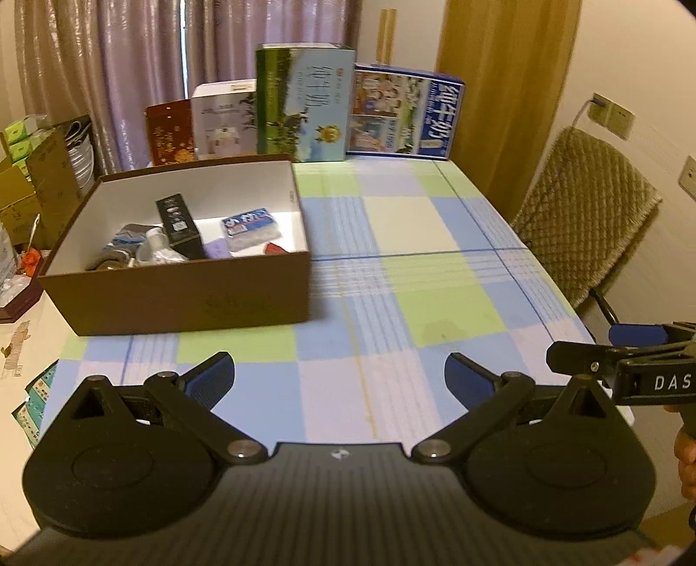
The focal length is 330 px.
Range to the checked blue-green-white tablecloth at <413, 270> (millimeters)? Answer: 494 millimetres
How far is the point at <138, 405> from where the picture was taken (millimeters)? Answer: 77 millimetres
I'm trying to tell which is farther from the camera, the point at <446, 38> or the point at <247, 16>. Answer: The point at <247, 16>
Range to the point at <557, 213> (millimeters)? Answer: 863 millimetres
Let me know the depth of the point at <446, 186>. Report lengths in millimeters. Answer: 700 millimetres
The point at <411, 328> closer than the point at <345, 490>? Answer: Nope
